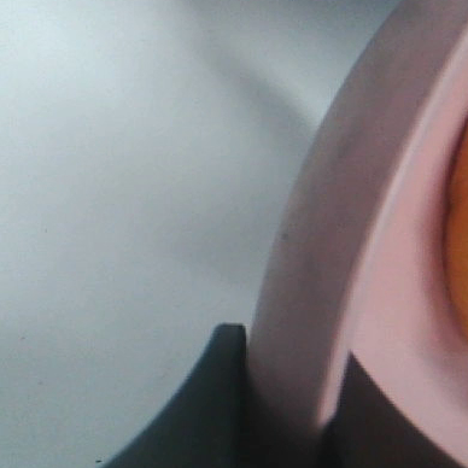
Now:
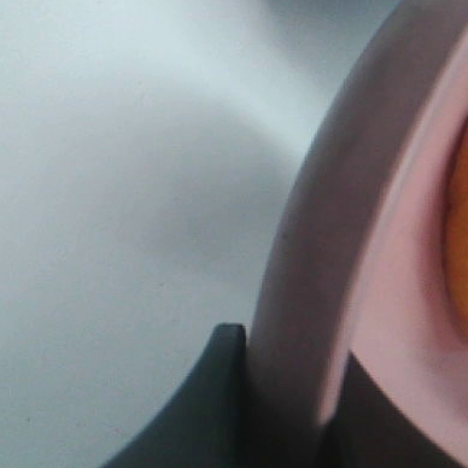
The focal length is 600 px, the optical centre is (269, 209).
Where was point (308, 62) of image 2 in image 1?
[241, 66]
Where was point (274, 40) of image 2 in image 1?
[195, 37]
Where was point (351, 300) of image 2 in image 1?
moved
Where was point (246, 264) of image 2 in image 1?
[149, 308]
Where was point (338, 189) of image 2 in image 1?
moved
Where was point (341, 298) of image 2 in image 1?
moved
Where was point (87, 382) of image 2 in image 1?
out of view
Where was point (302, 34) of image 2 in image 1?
[234, 32]
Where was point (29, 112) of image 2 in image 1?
out of view
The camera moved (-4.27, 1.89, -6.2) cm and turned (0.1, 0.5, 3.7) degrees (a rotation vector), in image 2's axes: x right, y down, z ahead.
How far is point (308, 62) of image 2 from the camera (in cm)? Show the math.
Same point in image 1: (241, 66)
Lens distortion: small
Corrected for the turn = (241, 66) rotated by (-0.1, -0.5, -3.7) degrees = (227, 69)
Parallax in x = 227 - 308 = -81 px
Pixels from centre = 227 - 269 = -42 px
Depth = (focal length * move right - pixels from centre * move ahead) / parallax = (600 * (-4.27) - (-42) * (-6.2)) / (-81) = (-2562 - 260.4) / (-81) = -2822.4 / (-81) = 34.8 cm
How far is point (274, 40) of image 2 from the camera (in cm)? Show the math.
Same point in image 1: (195, 37)
Lens distortion: small
Corrected for the turn = (195, 37) rotated by (-0.1, -0.5, -3.7) degrees = (179, 43)
Parallax in x = 179 - 274 = -95 px
Pixels from centre = 179 - 269 = -90 px
Depth = (focal length * move right - pixels from centre * move ahead) / parallax = (600 * (-4.27) - (-90) * (-6.2)) / (-95) = (-2562 - 558) / (-95) = -3120 / (-95) = 32.8 cm
